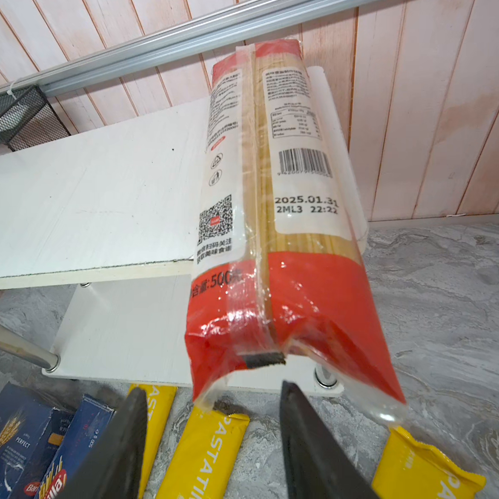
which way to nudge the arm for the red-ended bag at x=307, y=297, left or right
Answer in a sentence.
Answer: To bring the tool in line with the red-ended bag at x=307, y=297, nudge it right.
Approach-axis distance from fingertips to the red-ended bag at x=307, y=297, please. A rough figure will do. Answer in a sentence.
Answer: The forward offset of the red-ended bag at x=307, y=297 from the gripper's fingertips along the gripper's axis is 3 cm.
